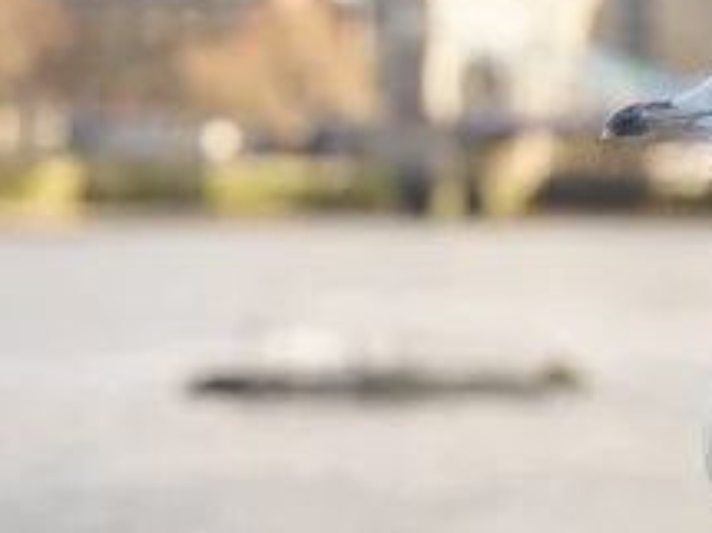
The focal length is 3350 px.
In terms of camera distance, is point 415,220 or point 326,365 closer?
point 326,365

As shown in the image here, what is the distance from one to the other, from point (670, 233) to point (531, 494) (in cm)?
6176

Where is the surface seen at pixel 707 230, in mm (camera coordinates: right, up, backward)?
(8224, 855, -78423)

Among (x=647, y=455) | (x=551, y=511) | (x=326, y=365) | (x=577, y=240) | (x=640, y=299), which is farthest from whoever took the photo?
(x=577, y=240)

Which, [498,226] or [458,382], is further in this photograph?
[498,226]

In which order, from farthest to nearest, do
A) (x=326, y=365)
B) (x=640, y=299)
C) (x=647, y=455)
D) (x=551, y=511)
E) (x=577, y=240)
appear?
1. (x=577, y=240)
2. (x=640, y=299)
3. (x=326, y=365)
4. (x=647, y=455)
5. (x=551, y=511)

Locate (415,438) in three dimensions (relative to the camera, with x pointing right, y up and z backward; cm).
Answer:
(36, -105, -2049)

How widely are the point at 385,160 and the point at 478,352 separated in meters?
47.9

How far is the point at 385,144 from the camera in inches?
3060

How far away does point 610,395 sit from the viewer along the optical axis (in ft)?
81.9

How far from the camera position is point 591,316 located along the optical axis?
37.2 metres

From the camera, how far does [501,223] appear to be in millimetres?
79006

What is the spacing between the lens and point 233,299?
135 feet

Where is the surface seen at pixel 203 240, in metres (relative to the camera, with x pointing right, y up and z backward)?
(-3.11, 0.54, -68.63)

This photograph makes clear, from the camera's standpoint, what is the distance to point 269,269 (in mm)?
51846

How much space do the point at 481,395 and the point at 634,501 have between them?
604cm

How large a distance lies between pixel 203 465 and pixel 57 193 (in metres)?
59.8

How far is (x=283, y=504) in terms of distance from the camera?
662 inches

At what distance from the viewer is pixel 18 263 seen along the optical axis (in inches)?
2168

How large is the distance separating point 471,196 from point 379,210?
2.24 metres

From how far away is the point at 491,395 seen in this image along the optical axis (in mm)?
23179

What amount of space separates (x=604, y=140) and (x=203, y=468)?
16330mm

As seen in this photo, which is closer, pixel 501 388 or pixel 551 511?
pixel 551 511
